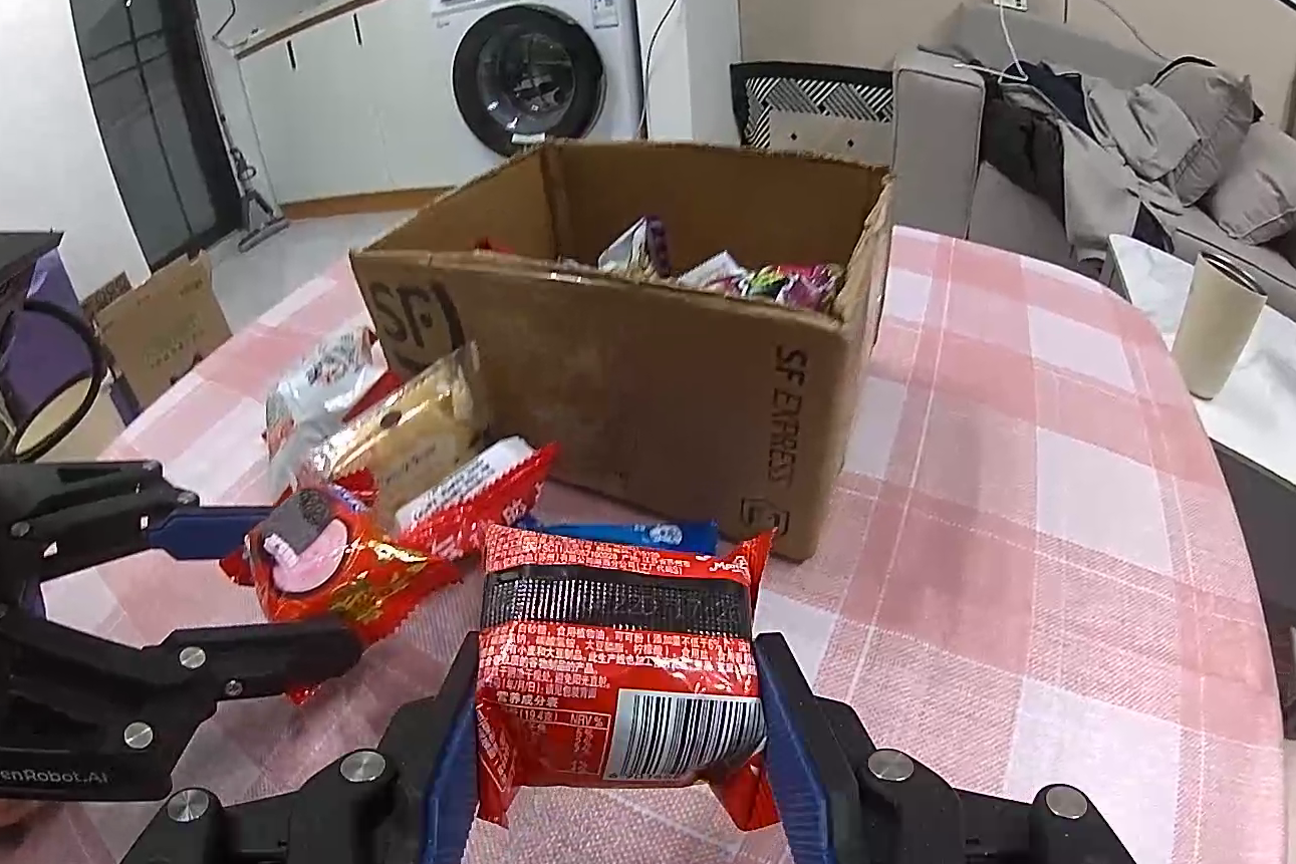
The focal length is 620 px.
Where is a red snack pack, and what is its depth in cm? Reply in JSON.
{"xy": [614, 657], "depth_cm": 10.5}
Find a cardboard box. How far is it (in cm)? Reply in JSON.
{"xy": [687, 404], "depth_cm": 22.8}
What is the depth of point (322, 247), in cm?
223.8
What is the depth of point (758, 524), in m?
0.254
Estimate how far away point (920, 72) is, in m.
1.066
